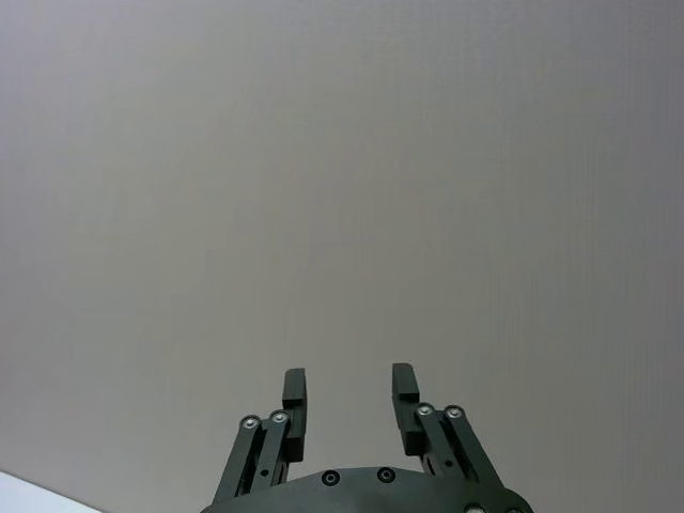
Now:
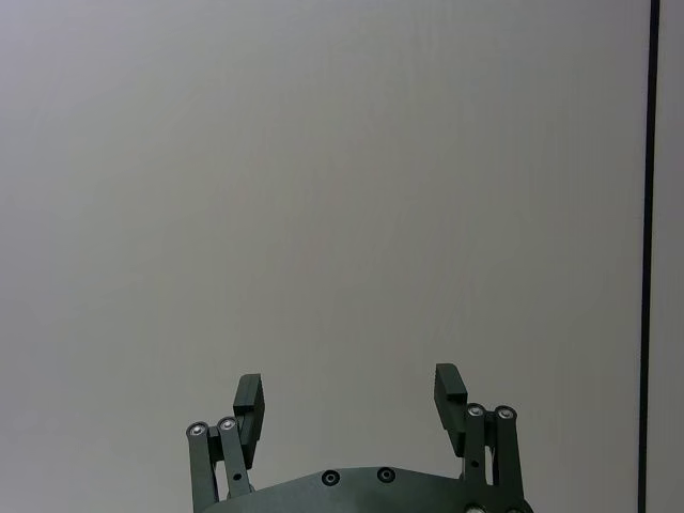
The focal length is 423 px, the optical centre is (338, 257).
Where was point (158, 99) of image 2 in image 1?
[229, 69]
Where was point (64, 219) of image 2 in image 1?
[135, 200]
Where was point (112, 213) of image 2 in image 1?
[182, 192]
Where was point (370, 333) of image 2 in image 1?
[464, 323]
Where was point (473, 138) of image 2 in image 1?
[604, 90]
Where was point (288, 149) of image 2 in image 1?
[371, 115]
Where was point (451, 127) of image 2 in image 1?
[574, 79]
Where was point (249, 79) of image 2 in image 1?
[328, 39]
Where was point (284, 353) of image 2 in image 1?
[364, 342]
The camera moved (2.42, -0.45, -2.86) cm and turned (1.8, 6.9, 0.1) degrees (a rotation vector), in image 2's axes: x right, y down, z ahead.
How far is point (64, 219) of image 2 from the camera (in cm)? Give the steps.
Same point in image 1: (135, 200)
Lens distortion: small
Without the rotation = (135, 200) rotated by (-1.8, -6.9, -0.1) degrees = (69, 210)
Shift in y = 210 − 219 = -9 px, too small to triangulate
Depth ≈ 37.8 cm
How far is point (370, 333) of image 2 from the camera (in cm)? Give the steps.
Same point in image 1: (464, 323)
Lens distortion: small
Without the rotation = (464, 323) rotated by (-1.8, -6.9, -0.1) degrees = (411, 334)
Shift in x = 411 − 370 = 41 px
Pixels from centre = 411 − 338 = 73 px
Depth = (focal length × move right − pixels from centre × move ahead) / shift = (423 × 2.42 − 73 × (-2.86)) / 41 = (1023.66 − (-208.78)) / 41 = 1232.44 / 41 = 30.1 cm
